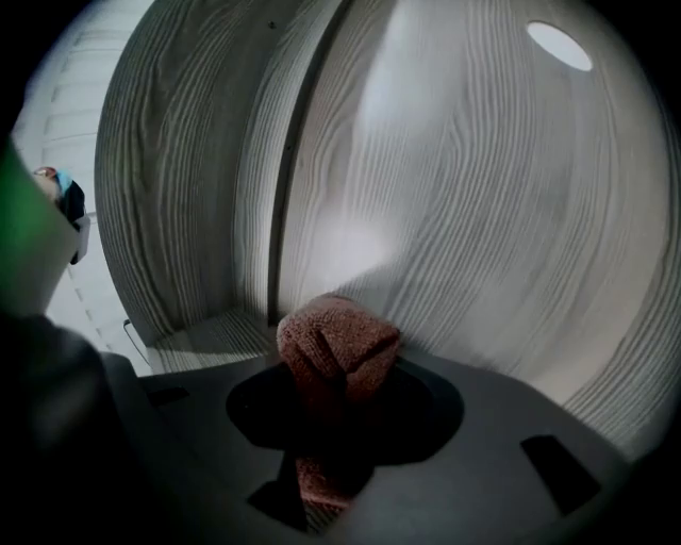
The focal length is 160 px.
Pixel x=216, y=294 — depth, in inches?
Around 5.8 inches.
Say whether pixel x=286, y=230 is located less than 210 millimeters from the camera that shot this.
Yes
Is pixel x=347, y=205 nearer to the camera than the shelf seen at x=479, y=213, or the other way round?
That's the shelf seen at x=479, y=213.
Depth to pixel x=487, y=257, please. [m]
Its depth is about 0.063 meters.
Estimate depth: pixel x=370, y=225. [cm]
9.0 centimeters.
